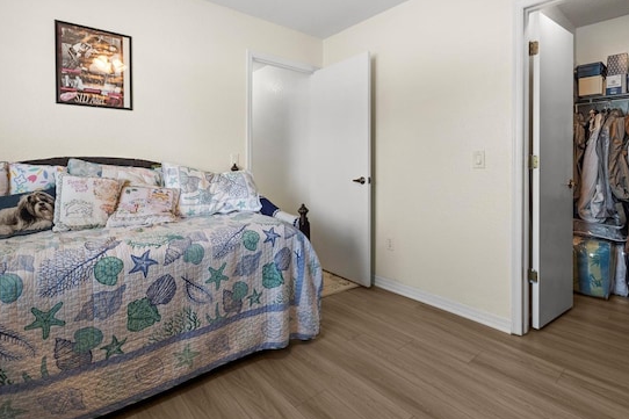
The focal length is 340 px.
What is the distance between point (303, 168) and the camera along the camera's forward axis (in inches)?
146

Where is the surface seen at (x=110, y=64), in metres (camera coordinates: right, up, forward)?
(-1.40, 1.00, 2.26)

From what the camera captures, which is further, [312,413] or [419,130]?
[419,130]

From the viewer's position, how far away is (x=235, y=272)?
1754mm

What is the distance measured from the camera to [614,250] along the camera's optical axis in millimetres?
2920

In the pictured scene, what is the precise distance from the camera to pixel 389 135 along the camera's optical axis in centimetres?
291

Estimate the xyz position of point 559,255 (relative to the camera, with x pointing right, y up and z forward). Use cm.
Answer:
(175, -33, 243)

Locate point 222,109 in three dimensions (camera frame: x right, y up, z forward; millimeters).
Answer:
(-783, 848, 2816)

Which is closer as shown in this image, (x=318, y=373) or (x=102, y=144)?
(x=318, y=373)

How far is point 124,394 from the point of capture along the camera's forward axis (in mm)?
1441

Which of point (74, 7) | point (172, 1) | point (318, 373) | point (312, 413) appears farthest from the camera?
point (172, 1)

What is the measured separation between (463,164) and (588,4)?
68.8 inches

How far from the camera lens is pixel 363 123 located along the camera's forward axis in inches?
114

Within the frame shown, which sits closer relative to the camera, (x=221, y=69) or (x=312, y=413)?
(x=312, y=413)

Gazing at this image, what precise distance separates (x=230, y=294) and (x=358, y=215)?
5.21ft

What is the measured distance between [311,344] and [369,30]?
2649 millimetres

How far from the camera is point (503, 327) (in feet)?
7.43

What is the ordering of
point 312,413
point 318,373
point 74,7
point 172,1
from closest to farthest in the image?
1. point 312,413
2. point 318,373
3. point 74,7
4. point 172,1

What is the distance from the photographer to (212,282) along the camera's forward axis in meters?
1.67

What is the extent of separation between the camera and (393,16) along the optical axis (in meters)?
2.78

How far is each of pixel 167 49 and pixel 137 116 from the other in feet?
1.88

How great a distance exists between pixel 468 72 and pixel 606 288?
212cm

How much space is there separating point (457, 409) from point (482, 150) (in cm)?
160
